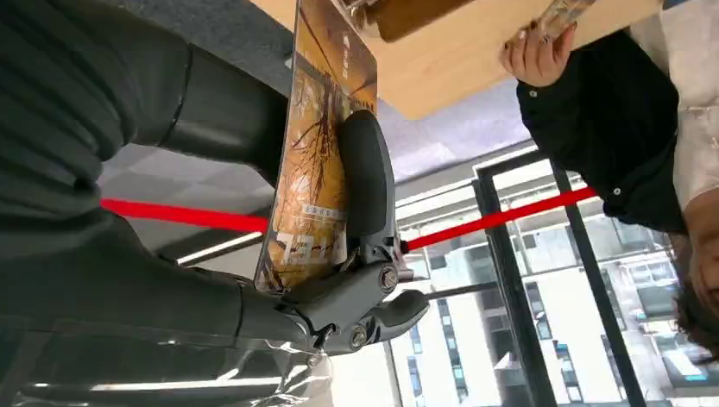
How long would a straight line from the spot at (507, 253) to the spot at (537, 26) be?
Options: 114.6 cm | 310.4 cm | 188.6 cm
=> 310.4 cm
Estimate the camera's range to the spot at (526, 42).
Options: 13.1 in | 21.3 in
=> 21.3 in
